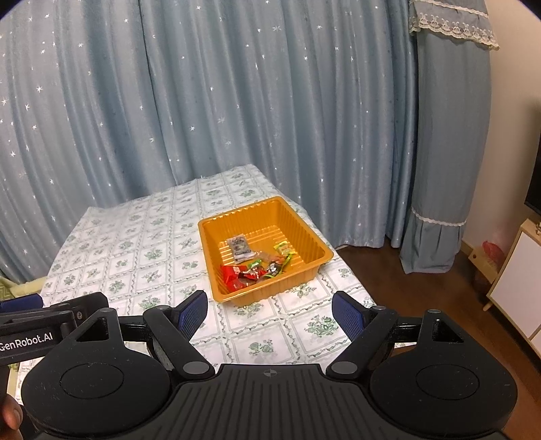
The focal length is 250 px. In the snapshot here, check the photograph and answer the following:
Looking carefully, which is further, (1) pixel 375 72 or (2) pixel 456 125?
(1) pixel 375 72

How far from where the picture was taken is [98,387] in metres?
0.042

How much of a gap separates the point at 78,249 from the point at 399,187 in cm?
158.4

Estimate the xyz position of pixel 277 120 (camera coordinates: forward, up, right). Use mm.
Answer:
(1052, 508, 36)

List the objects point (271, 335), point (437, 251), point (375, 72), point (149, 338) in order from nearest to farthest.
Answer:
point (149, 338) < point (271, 335) < point (375, 72) < point (437, 251)

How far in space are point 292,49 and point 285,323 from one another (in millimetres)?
1024

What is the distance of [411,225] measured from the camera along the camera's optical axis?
1313 millimetres

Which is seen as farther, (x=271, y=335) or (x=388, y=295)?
(x=388, y=295)

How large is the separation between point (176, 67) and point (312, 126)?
24.82 inches

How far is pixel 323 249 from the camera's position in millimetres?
442

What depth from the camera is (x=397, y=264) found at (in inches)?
57.90

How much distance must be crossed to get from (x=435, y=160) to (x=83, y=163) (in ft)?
5.227

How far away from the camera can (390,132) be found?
1.158 meters

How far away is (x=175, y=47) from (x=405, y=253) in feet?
5.333

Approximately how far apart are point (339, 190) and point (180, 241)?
98.8 centimetres

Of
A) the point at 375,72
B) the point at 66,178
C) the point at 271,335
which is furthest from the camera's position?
the point at 375,72

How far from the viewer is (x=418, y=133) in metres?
1.067

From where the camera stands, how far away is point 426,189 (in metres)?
1.109

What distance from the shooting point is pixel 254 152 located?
3.533ft

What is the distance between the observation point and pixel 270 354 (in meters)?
0.361

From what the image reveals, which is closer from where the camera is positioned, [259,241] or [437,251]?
[259,241]

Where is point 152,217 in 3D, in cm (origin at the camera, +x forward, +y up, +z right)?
(79.3, 5.9, -39.3)

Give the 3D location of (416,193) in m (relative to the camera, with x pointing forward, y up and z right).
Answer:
(1.216, 0.224, 0.808)
